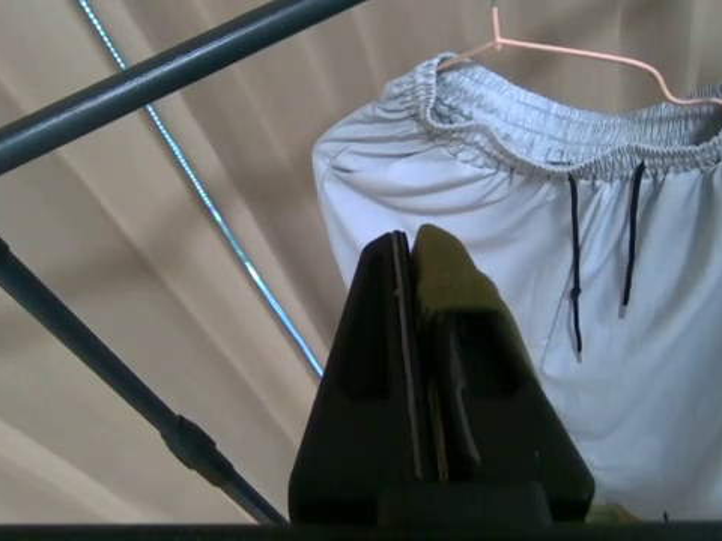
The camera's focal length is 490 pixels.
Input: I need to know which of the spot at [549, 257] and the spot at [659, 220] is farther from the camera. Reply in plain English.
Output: Of the spot at [549, 257] and the spot at [659, 220], the more remote from the camera is the spot at [549, 257].
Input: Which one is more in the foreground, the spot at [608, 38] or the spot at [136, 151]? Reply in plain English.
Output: Between the spot at [608, 38] and the spot at [136, 151], the one that comes first in depth is the spot at [136, 151].
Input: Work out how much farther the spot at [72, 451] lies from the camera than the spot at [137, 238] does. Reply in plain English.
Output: In this image, the spot at [72, 451] is behind the spot at [137, 238] by roughly 17.7cm.
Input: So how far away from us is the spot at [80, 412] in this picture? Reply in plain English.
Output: From the viewpoint of this photo, the spot at [80, 412] is 70.3cm away.
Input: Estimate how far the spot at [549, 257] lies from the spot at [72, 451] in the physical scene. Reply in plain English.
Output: The direct distance between the spot at [72, 451] and the spot at [549, 257] works out to 74.0cm.
